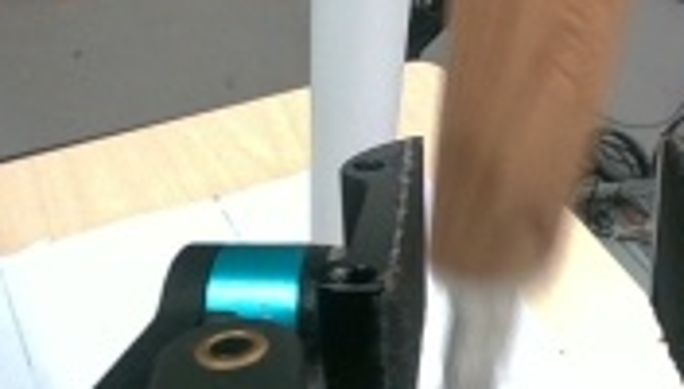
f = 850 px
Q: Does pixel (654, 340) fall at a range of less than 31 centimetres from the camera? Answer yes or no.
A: no
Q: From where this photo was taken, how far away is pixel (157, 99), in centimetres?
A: 161.9 centimetres
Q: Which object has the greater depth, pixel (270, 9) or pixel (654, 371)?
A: pixel (270, 9)
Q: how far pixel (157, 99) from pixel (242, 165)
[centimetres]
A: 107.8 centimetres
